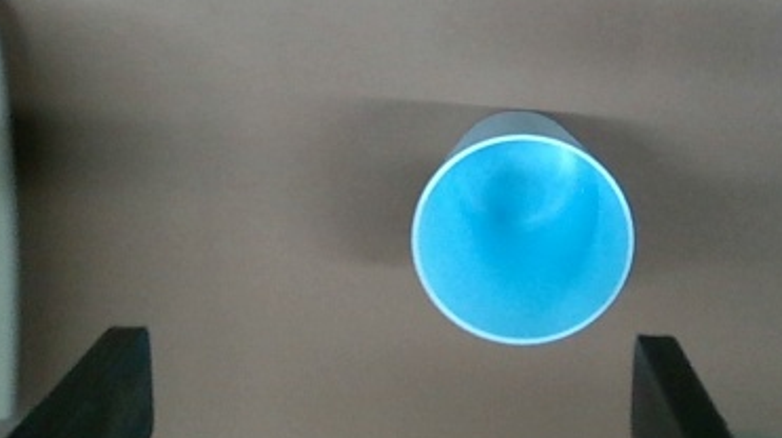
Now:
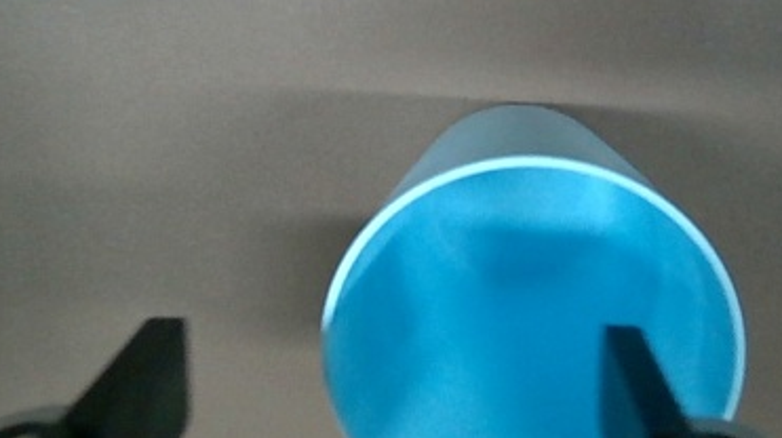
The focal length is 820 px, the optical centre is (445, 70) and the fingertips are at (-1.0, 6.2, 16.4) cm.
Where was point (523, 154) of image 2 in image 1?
[520, 134]
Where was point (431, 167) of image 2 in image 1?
[462, 148]
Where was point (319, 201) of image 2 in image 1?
[391, 176]
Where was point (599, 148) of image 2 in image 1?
[568, 137]
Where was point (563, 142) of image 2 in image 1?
[547, 131]
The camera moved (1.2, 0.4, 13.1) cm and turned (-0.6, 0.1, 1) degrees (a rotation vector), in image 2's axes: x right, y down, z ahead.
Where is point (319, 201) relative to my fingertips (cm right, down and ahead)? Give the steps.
Same point in image 1: (391, 176)
Lens distortion: small
Corrected for the turn = (391, 176) rotated by (0.6, -0.1, -1) degrees = (391, 168)
Disparity in x = 391 − 319 = 72 px
Pixels from centre = 391 − 445 = -54 px
Depth = (focal length × move right − pixels from centre × move ahead) ÷ disparity = (820 × 1.2 − (-54) × 13.1) ÷ 72 = (984 − (-707.4)) ÷ 72 = 1691.4 ÷ 72 = 23.5 cm
Right of the camera = (x − centre x) × depth ÷ focal length = (319 − 445) × 23.5 ÷ 820 = -3.6 cm
Down from the camera = (y − centre y) × depth ÷ focal length = (201 − 70) × 23.5 ÷ 820 = 3.8 cm
Offset = (right, down, depth) − fingertips = (-3.6, 3.8, 23.5) − (-1.0, 6.2, 16.4) = (-2.6, -2.4, 7.1) cm
Would closing now pinch that exact spot? no
